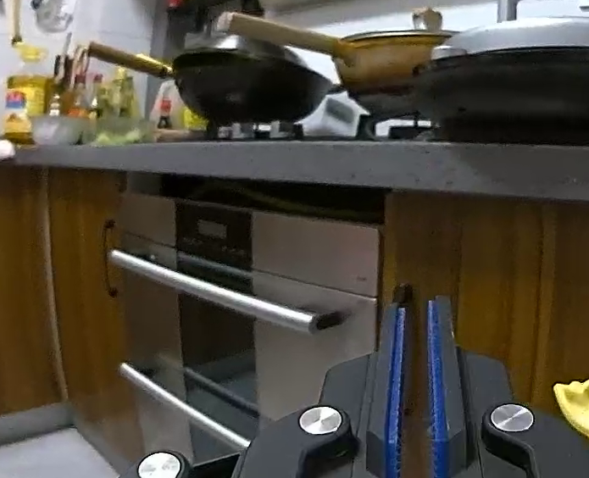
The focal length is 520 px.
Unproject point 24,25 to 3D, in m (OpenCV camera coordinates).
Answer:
(-1.018, -0.707, 1.590)

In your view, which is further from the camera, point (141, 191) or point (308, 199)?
point (141, 191)

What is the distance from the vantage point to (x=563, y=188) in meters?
0.37

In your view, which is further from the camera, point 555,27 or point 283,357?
point 283,357

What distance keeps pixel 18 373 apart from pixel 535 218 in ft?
4.47

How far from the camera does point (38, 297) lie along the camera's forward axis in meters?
1.30

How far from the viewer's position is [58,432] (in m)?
1.36

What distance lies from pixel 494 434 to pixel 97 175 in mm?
1060

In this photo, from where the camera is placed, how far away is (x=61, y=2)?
1.67 metres

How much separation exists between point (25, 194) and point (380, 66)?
3.265ft

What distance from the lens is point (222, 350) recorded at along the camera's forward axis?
0.76 metres

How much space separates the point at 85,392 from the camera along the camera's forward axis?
1239mm

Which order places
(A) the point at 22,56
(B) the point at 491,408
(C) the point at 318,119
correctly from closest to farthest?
1. (B) the point at 491,408
2. (C) the point at 318,119
3. (A) the point at 22,56

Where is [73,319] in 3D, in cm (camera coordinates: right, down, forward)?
(-56.0, 20.4, 121.7)

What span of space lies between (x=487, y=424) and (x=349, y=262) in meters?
0.49

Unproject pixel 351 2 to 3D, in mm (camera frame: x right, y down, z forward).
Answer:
(123, -588, 1212)

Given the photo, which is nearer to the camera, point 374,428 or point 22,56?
point 374,428

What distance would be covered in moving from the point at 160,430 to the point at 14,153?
2.458 feet

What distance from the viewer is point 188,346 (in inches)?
32.59

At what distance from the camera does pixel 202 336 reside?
2.600 feet

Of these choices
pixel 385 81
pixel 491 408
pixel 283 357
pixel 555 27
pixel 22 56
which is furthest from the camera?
pixel 22 56

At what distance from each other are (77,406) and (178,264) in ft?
2.58

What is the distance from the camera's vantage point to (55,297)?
1300 millimetres
